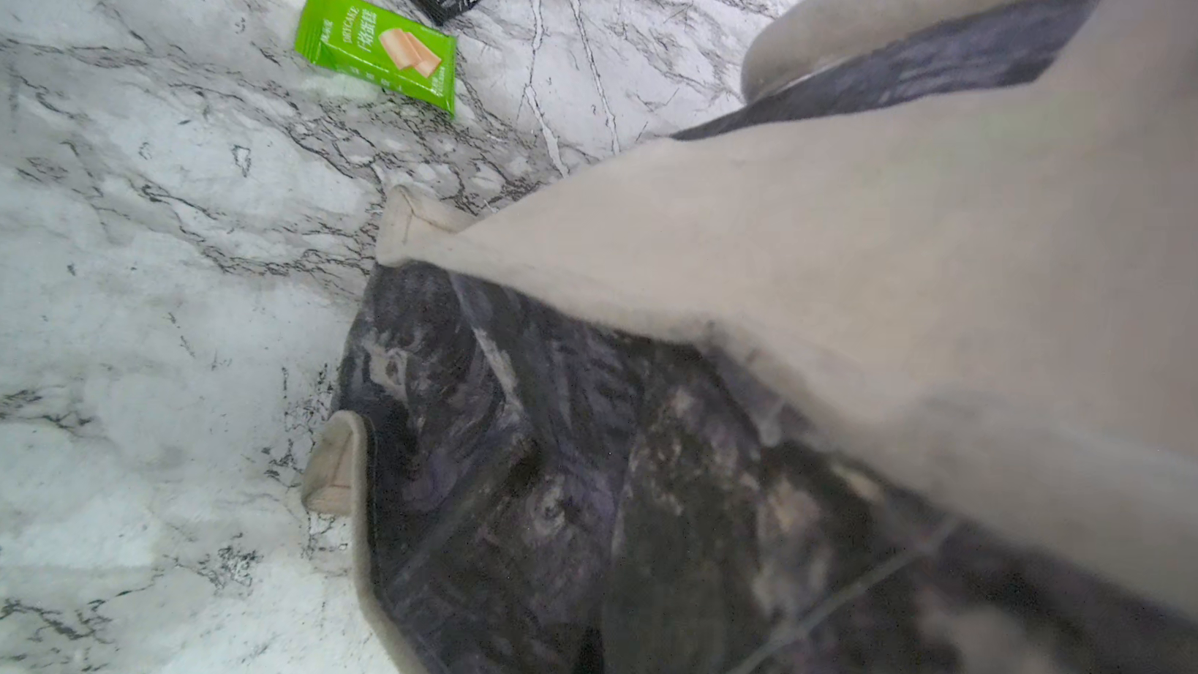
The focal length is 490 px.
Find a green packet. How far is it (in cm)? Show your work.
Location: (355, 38)
Opposite edges: (369, 81), (395, 14)
Apparent size = sqrt((395 - 369)^2 + (81 - 14)^2) = 72 px
True size: about 4.2 cm
Depth = focal length * true size / apparent size = 490 * 4.2 / 72 = 28.6 cm
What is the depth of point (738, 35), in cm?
41.6
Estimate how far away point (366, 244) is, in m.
0.257
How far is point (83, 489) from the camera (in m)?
0.193
